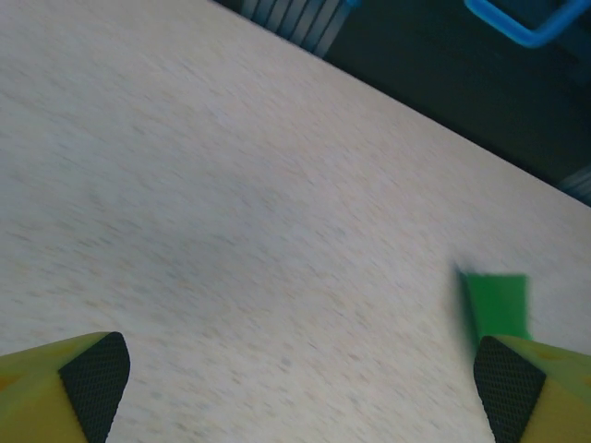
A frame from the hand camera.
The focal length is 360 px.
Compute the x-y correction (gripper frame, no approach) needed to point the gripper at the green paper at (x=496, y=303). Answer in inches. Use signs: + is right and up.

+8.2, -6.9

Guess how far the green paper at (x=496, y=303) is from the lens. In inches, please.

14.9

